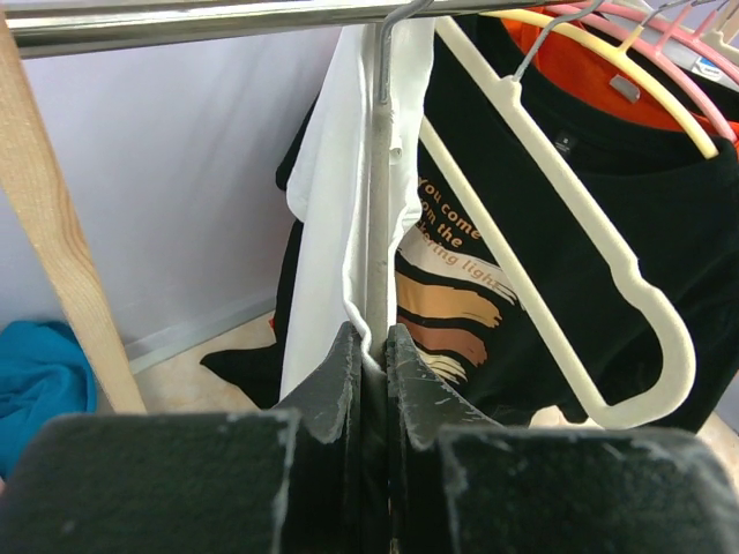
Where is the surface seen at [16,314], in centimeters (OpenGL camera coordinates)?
(-37.4, -3.8, -46.5)

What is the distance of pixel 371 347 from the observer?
12.9 cm

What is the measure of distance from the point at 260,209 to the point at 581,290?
0.400 metres

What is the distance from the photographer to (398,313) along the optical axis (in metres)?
0.540

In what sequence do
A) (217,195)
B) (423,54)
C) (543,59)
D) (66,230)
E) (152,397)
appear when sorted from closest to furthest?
1. (66,230)
2. (423,54)
3. (543,59)
4. (217,195)
5. (152,397)

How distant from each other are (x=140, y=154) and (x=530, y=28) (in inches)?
14.17

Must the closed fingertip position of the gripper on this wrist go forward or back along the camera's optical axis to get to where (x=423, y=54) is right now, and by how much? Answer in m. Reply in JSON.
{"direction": "forward", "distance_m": 0.033}

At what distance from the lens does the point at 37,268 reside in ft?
1.440

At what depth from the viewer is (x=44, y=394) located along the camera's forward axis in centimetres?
40.9

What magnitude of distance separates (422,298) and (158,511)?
0.477 meters

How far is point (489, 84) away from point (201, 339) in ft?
1.817

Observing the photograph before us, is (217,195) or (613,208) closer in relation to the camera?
(613,208)

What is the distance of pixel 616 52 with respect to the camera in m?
0.293

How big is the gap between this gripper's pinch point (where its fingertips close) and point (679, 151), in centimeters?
27.9

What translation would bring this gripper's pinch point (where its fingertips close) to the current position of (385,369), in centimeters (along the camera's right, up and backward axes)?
(0.2, -0.6, 2.5)

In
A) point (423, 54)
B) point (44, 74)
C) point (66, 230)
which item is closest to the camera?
point (66, 230)

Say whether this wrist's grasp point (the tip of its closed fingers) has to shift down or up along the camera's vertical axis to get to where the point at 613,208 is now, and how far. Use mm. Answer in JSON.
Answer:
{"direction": "up", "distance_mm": 71}

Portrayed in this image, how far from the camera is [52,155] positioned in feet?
0.327

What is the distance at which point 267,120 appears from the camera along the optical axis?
1.583ft

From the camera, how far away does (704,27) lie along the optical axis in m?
0.354

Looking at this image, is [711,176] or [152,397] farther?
[152,397]

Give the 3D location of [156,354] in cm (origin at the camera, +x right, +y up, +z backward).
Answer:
(-30.6, -10.8, -62.7)

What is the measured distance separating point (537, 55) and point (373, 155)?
0.290 meters

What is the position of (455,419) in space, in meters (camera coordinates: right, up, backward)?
(0.014, -0.024, -0.076)

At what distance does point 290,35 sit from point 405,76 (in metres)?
0.300

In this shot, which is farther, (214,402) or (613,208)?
(214,402)

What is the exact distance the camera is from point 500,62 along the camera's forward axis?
34.9 cm
